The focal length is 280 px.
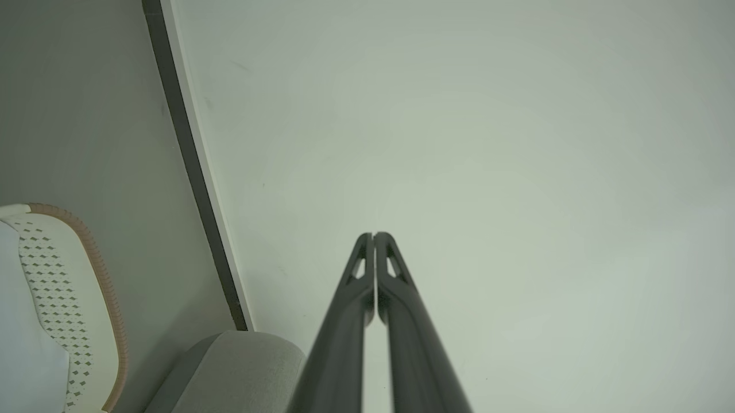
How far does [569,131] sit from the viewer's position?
0.64 meters

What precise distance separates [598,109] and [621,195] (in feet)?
0.82

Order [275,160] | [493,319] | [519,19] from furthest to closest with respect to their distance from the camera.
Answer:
[493,319] → [275,160] → [519,19]

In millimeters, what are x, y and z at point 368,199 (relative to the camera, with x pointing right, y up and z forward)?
(1, 51, 743)

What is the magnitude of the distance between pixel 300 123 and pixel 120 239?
1.445 feet

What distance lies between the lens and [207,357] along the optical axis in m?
0.65

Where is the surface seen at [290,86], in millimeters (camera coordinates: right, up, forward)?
(-174, 297, 621)

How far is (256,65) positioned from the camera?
60.3 centimetres

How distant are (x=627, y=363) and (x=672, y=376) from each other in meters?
0.25

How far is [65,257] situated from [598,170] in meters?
1.03

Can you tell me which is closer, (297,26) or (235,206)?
(297,26)

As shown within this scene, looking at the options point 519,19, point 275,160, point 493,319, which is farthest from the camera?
point 493,319

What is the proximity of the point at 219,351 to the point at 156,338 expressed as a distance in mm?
141

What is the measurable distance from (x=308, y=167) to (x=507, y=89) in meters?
0.49

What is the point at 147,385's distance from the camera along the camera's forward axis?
1.964ft

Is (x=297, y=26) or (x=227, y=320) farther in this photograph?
(x=227, y=320)

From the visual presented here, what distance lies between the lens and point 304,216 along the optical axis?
773 millimetres

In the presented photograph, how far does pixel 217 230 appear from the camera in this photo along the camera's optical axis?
0.79 m

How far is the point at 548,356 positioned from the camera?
3.281 feet

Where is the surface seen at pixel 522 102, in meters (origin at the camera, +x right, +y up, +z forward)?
(0.345, 0.263, 0.618)

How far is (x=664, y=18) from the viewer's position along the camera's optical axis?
0.52 meters

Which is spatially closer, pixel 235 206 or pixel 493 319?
pixel 235 206

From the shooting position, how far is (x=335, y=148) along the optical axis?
0.68 metres
